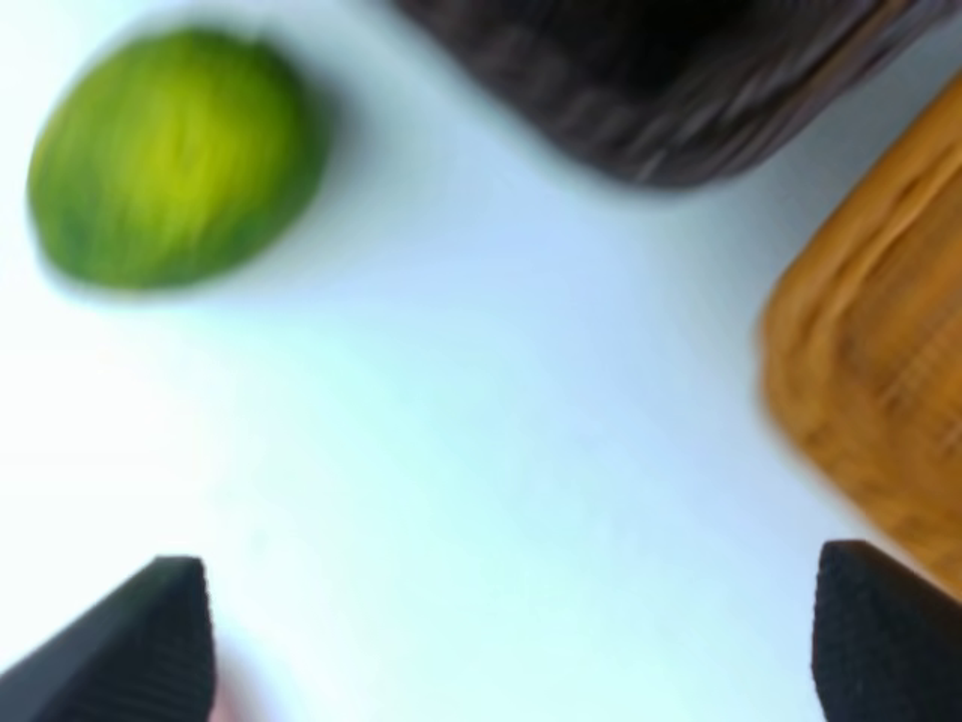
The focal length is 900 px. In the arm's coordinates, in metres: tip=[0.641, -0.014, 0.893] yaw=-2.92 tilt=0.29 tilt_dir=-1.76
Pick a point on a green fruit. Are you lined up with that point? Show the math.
Green fruit: at (182, 154)
Going straight down, the gripper lands at: (430, 399)
Error right in the picture ≈ -0.060 m
Error up in the picture ≈ 0.069 m
Picture right, in the arm's axes = (cos(yaw), sin(yaw)) = (cos(-2.92), sin(-2.92)) = (-0.976, -0.220)
Picture up, in the arm's axes = (-sin(yaw), cos(yaw)) = (0.220, -0.976)
Move = error right · picture right + error up · picture up = -0.060 · (-0.976, -0.220) + 0.069 · (0.220, -0.976) = (0.074, -0.054) m
New position = tip + move = (0.641, -0.014) + (0.074, -0.054) = (0.715, -0.068) m
Distance to move = √(0.074² + (-0.054)²) = 0.092 m
Lined up (within 0.02 m)? 0.092 ≥ 0.02, so no
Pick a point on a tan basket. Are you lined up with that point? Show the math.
Tan basket: at (863, 316)
Going straight down, the gripper lands at: (430, 399)
Error right in the picture ≈ 0.132 m
Error up in the picture ≈ 0.026 m
Picture right, in the arm's axes = (cos(yaw), sin(yaw)) = (cos(-2.92), sin(-2.92)) = (-0.976, -0.220)
Picture up, in the arm's axes = (-sin(yaw), cos(yaw)) = (0.220, -0.976)
Move = error right · picture right + error up · picture up = 0.132 · (-0.976, -0.220) + 0.026 · (0.220, -0.976) = (-0.123, -0.054) m
New position = tip + move = (0.641, -0.014) + (-0.123, -0.054) = (0.518, -0.068) m
Distance to move = √((-0.123)² + (-0.054)²) = 0.134 m
Lined up (within 0.02 m)? 0.134 ≥ 0.02, so no
